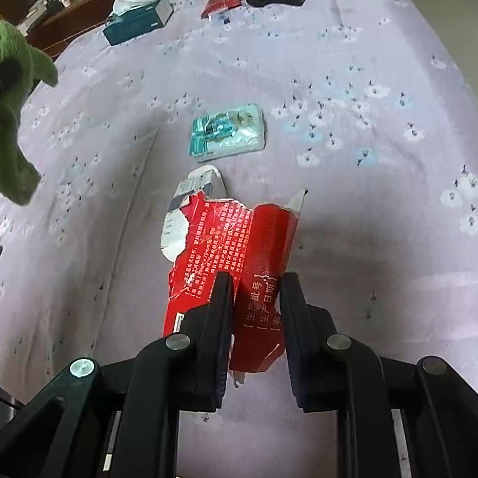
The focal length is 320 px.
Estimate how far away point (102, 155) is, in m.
0.392
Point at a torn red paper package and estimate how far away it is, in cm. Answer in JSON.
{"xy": [227, 249], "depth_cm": 11.8}
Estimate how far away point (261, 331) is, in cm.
10.8
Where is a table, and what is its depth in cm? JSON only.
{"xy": [361, 91], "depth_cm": 31.8}
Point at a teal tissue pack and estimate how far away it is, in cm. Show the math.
Location: (227, 130)
Edges: (188, 140), (264, 125)
Size in the image = √((264 − 188)² + (140 − 125)²) = 77 px
Actual size ≈ 8.2 cm
Distance = focal length × actual size / size in the image = 320 × 8.2 / 77 = 34.1 cm
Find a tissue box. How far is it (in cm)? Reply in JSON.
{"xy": [137, 16], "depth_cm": 55.6}
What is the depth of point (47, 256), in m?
0.324
